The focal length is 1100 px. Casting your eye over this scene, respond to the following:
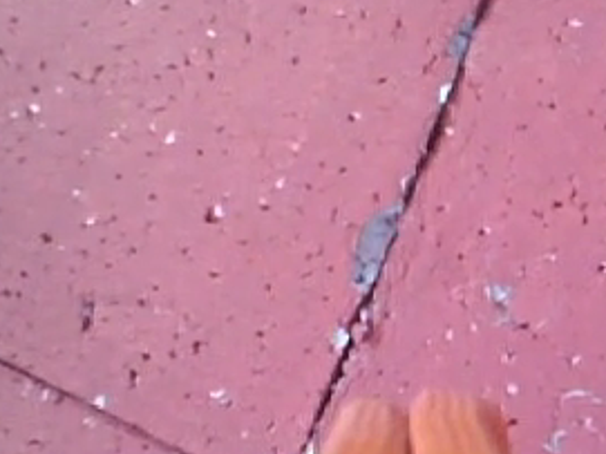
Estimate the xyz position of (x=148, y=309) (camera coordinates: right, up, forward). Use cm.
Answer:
(-3.0, -1.6, 22.0)

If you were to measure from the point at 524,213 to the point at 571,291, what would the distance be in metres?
0.02

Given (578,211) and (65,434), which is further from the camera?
(65,434)

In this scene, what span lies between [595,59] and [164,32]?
3.29 inches

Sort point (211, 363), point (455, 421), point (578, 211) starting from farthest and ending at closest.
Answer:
point (211, 363)
point (578, 211)
point (455, 421)

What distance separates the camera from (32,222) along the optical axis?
228 millimetres

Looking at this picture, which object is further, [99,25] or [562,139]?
[99,25]

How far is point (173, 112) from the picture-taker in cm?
21.8

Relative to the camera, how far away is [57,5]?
226mm

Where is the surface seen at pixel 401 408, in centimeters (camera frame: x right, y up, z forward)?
(1.8, -3.4, 20.5)

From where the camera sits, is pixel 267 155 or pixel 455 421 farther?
pixel 267 155

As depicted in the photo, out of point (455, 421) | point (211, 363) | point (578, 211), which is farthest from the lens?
point (211, 363)

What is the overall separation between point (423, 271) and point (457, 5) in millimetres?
49

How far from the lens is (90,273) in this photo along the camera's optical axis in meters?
0.22

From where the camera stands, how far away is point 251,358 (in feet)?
0.70

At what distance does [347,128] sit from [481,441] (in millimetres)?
110

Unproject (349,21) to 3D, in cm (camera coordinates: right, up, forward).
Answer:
(0.9, 3.9, 20.5)

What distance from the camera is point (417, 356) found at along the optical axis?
0.20 m

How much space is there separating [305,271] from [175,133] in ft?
0.12

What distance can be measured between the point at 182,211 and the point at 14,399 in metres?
0.05

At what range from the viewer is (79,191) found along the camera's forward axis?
0.23 metres

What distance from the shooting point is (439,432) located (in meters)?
0.10

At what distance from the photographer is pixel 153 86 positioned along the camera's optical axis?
0.718 feet
